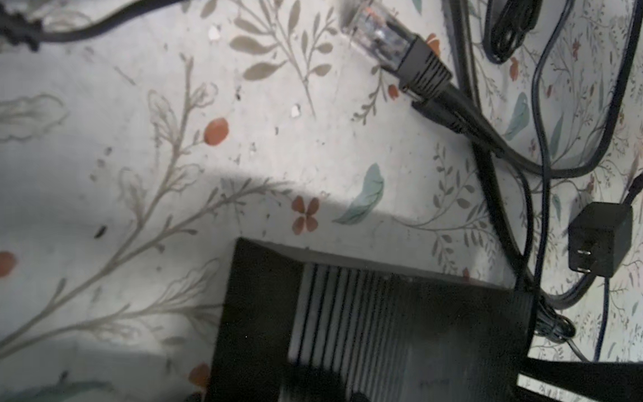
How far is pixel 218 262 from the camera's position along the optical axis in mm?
98

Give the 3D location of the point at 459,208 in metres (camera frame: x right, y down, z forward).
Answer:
(0.063, 0.004, 0.187)

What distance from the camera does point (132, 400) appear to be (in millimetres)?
85

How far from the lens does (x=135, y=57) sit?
3.13 inches

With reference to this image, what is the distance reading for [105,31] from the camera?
75 mm

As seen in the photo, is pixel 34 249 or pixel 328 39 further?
pixel 328 39

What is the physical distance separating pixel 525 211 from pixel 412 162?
120 mm

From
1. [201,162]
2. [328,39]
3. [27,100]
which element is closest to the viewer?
[27,100]

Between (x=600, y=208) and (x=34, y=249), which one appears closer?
(x=34, y=249)

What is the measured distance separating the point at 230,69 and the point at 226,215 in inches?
1.42

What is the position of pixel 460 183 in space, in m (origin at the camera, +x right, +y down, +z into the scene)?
(0.063, -0.008, 0.185)

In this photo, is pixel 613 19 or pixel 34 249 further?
pixel 613 19

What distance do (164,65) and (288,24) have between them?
1.58 inches

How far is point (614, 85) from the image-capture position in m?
0.35

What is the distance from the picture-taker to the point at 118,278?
81mm

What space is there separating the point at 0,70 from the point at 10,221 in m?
0.03

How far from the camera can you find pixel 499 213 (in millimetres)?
208

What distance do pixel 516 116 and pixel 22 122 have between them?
0.23m

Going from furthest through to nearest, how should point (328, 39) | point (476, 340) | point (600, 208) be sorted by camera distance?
point (600, 208) → point (476, 340) → point (328, 39)

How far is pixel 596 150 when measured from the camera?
31.1 cm

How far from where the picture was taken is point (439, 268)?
0.587 feet

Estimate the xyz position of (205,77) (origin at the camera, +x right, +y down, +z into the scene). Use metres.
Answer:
(-0.029, -0.029, 0.091)

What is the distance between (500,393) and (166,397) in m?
0.14
